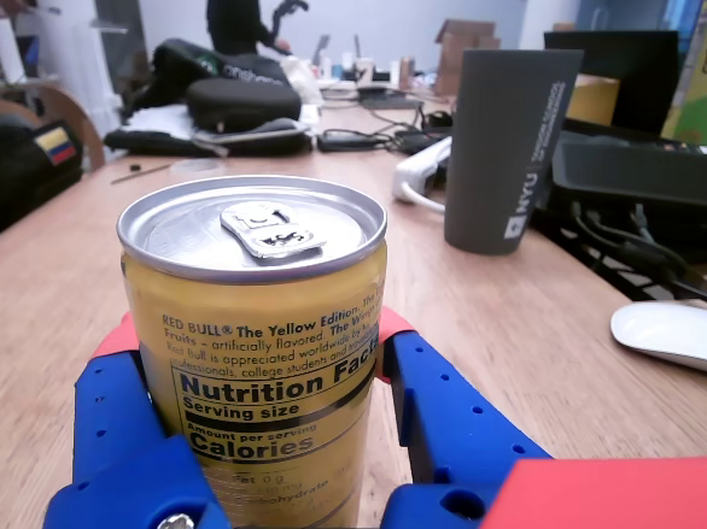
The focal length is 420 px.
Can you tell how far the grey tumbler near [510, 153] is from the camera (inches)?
12.0 inches.
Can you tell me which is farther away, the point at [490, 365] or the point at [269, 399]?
The point at [490, 365].
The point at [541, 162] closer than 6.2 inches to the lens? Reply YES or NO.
NO.
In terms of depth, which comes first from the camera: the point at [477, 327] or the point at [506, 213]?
The point at [477, 327].
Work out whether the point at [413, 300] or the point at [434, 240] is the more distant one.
The point at [434, 240].
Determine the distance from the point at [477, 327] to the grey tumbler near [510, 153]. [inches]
5.0 inches.
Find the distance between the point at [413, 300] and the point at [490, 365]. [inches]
2.8 inches.
